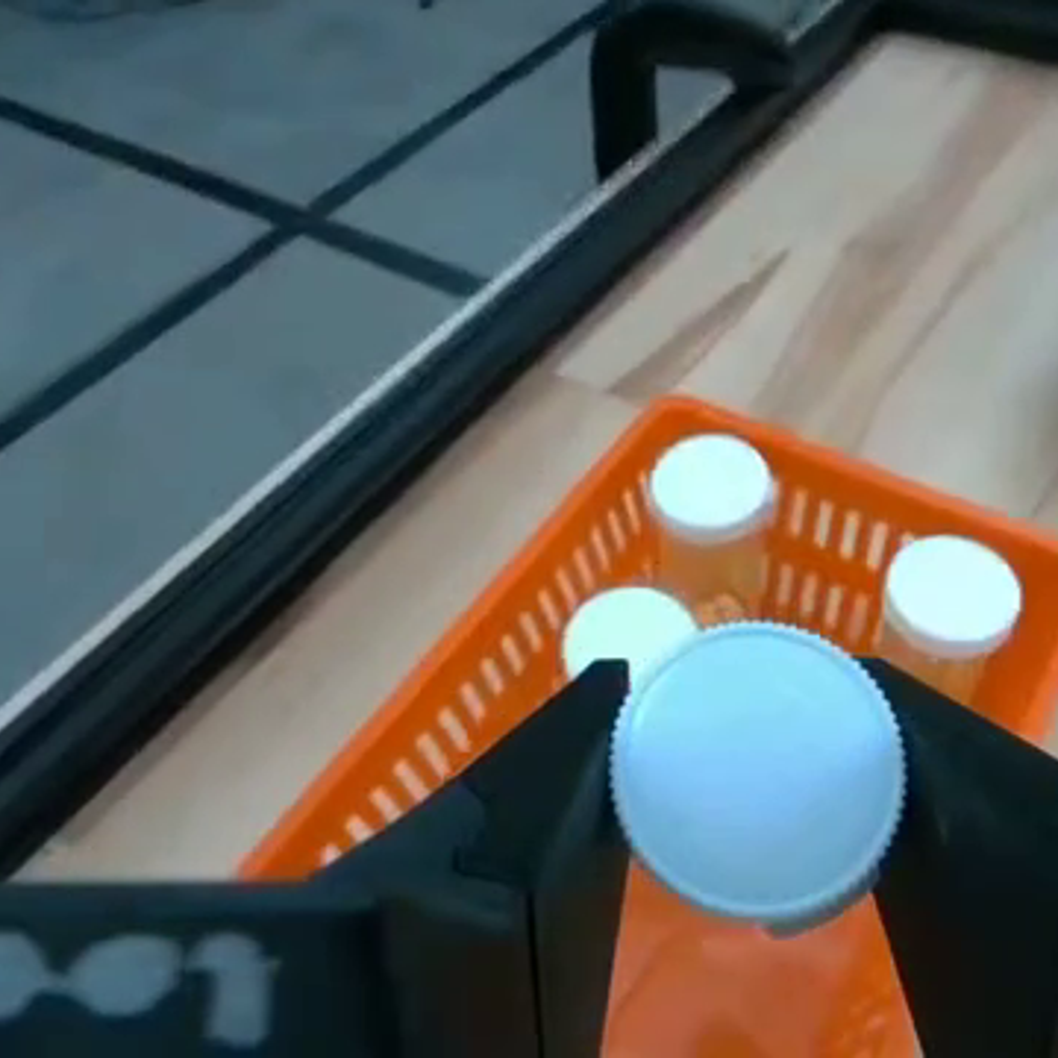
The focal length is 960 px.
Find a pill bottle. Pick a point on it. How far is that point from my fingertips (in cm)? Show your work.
Where the fingertips would meet: pixel (750, 705), depth ~ 11.0 cm
Pill bottle: pixel (756, 771), depth ~ 8.4 cm
Ahead = object depth - fingertip depth = 8.4 - 11.0 = -2.6 cm
Right of the fingertips ~ -0.2 cm
Down from the fingertips ~ 0.2 cm
Total distance = sqrt(ahead**2 + right**2 + down**2) = sqrt((-2.6)**2 + (-0.2)**2 + 0.2**2) = 2.6 cm
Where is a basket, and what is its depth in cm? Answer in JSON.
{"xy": [486, 683], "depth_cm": 20.4}
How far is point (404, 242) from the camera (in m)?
1.761
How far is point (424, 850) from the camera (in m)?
0.064
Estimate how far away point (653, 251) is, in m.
0.371
